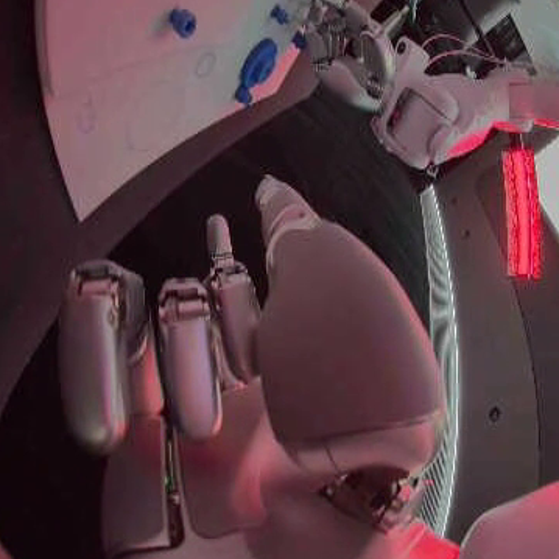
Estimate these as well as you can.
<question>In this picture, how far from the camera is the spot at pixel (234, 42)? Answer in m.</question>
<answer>0.155</answer>
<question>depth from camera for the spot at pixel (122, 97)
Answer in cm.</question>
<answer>10.0</answer>
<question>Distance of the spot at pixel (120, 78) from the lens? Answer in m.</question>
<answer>0.088</answer>
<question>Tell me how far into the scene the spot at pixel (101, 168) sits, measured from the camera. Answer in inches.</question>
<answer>5.1</answer>
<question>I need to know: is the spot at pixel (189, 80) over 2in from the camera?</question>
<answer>yes</answer>
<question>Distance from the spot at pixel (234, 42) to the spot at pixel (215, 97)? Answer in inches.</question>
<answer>2.5</answer>
